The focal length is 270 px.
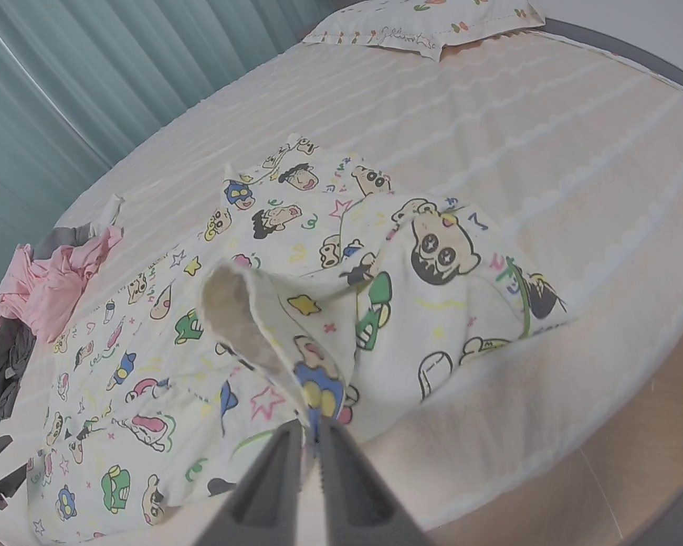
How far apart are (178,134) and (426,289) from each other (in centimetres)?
99.1

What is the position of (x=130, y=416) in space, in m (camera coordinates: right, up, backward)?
(-0.194, -0.136, -0.188)

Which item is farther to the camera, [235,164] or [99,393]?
[235,164]

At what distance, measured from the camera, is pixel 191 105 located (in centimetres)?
120.2

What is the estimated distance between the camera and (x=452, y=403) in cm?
15.4

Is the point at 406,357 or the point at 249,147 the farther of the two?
the point at 249,147

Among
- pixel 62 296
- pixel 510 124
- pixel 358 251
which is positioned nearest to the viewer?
pixel 358 251

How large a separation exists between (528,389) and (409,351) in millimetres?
84

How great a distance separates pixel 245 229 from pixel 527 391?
30.5 centimetres

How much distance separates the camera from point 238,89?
82.8 centimetres

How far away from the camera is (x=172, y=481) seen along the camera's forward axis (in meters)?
0.14

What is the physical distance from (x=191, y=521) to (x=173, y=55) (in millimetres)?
1714

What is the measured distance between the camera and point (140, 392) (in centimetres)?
21.5

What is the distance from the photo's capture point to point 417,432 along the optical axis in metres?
0.15

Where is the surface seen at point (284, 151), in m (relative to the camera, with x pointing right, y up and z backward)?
(-0.079, 0.177, -0.371)

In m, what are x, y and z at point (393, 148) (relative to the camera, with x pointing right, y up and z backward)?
(0.067, 0.152, -0.319)

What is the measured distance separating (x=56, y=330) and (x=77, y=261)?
14.3 cm

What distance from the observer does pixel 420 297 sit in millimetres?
154

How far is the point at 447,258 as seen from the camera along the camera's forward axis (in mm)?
156

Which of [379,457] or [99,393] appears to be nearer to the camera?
[379,457]

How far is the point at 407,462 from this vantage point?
14.1 cm

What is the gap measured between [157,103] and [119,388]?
1.55m

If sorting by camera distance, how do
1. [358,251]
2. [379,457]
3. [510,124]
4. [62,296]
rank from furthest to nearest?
[62,296], [510,124], [358,251], [379,457]
